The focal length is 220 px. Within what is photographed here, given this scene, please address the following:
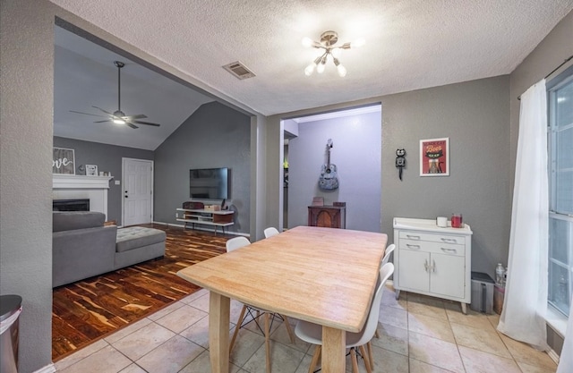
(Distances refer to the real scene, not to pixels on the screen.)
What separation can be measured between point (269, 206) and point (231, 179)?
6.96ft

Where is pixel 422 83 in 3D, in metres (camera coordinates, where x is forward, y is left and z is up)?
(2.56, -1.60, 1.21)

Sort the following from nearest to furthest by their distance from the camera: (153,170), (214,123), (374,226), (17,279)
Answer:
(17,279) → (374,226) → (214,123) → (153,170)

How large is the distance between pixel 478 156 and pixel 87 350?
4048mm

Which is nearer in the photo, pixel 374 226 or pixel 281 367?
pixel 281 367

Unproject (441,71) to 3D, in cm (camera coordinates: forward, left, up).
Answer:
(228, -163, 121)

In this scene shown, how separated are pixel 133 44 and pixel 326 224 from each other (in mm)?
3824

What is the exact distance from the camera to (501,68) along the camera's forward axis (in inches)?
86.5

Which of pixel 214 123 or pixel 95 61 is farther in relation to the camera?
pixel 214 123

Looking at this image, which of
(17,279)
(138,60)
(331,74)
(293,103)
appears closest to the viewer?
(17,279)

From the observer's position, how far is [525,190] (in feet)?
5.84

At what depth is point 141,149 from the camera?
6688mm

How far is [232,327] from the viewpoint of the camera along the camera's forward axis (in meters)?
1.91

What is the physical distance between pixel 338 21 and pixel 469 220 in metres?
2.51

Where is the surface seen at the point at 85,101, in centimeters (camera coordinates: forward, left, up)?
(454, 420, 178)

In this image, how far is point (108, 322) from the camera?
1935 millimetres

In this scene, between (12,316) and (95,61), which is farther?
(95,61)

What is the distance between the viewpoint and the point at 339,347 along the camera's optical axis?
92cm

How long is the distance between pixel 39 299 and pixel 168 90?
4.90 m

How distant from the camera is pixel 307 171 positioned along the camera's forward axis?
17.1 ft

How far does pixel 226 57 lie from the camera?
83.1 inches

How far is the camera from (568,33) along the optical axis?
149cm

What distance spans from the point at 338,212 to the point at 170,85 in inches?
181
